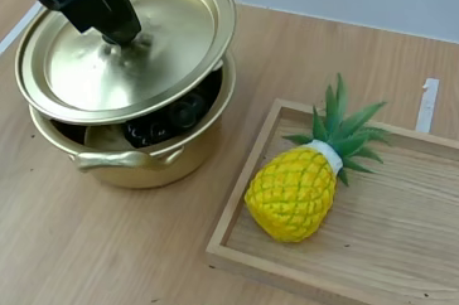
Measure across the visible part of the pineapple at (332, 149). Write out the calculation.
True span ~ 12.6 cm
Endpoints: (265, 229), (370, 106)
Span in the image = sqrt((370 - 265)**2 + (229 - 106)**2) = 162 px
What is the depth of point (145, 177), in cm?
38.9
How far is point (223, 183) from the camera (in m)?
0.417
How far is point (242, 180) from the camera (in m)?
0.388
